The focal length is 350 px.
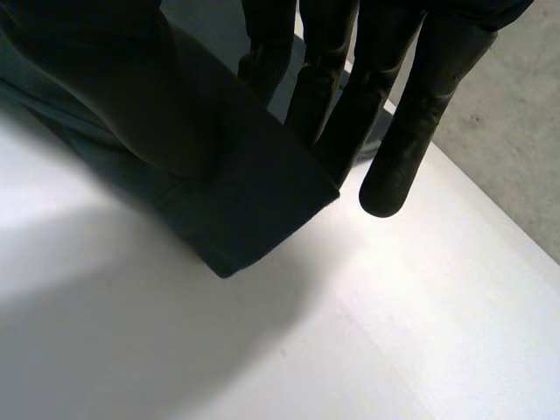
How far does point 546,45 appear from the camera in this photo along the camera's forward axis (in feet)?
1.731

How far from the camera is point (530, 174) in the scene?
0.567m

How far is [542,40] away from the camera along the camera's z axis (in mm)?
529

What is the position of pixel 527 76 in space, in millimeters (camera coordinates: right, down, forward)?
(402, -210, 548)

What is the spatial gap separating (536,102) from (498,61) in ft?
0.299

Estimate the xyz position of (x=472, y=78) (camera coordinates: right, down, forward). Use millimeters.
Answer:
(339, -223, 591)

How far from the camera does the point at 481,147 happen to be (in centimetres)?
60.2

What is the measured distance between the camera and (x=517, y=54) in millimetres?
550

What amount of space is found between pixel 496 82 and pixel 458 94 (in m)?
0.058

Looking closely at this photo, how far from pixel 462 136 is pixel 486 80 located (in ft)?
0.325

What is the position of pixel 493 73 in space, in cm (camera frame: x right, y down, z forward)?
(36.3, -22.5, 57.3)

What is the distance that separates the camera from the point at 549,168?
0.551 metres

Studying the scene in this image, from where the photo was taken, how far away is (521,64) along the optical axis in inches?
21.65

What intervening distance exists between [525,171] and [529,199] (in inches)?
1.88

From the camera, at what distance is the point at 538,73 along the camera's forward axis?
538mm

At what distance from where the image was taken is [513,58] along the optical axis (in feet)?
1.817
